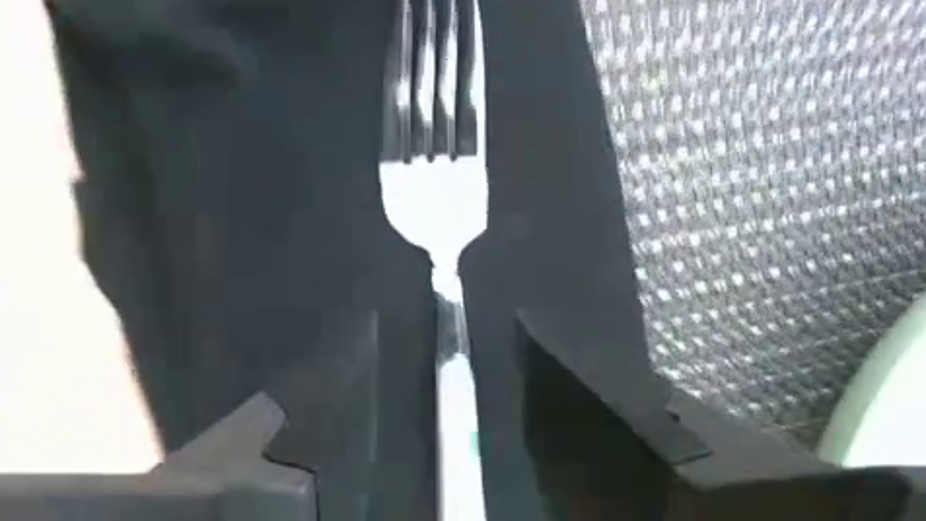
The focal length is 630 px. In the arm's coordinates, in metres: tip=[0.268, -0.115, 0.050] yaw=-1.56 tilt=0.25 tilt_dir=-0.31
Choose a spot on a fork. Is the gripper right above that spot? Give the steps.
Fork: pixel (438, 205)
Where the gripper would land: (412, 279)
Offset right in the image ≈ 0.007 m
Offset up in the image ≈ 0.019 m
Image right, in the arm's axes = (cos(yaw), sin(yaw)) = (cos(-1.56), sin(-1.56)) = (0.011, -1.000)
Image up, in the arm's axes = (-sin(yaw), cos(yaw)) = (1.000, 0.011)
Move = offset right · image right + offset up · image up = 0.007 · (0.011, -1.000) + 0.019 · (1.000, 0.011) = (0.019, -0.007) m
New position = tip + move = (0.268, -0.115) + (0.019, -0.007) = (0.287, -0.122) m
Distance to move = √(0.019² + (-0.007)²) = 0.02025 m
Lined up (within 0.02 m)? 0.02025 ≥ 0.02, so no
